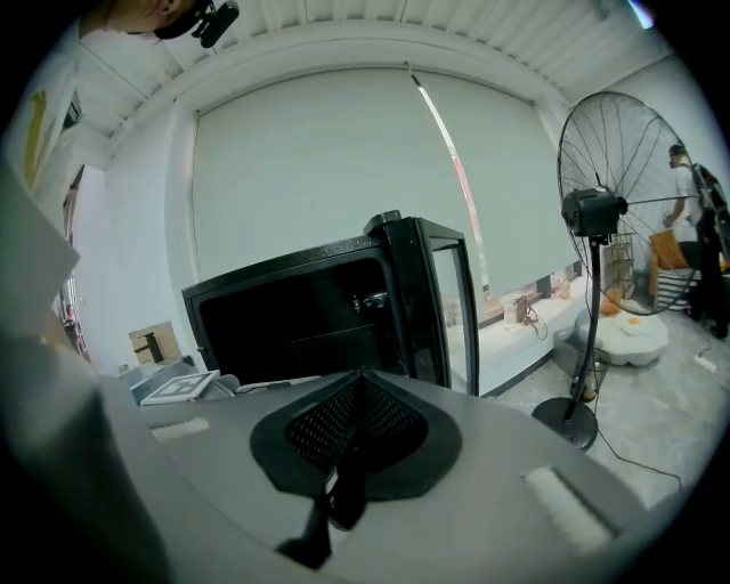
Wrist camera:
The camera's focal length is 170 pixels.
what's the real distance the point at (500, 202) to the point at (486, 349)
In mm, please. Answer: roughly 935 millimetres
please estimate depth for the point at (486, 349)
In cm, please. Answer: Maybe 81.3 centimetres.
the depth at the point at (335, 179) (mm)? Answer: I'd say 809 millimetres.
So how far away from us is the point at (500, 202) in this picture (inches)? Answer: Roughly 35.0 inches.
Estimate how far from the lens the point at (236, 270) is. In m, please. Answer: Around 0.220 metres.
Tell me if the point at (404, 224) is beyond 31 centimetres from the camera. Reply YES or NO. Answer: NO
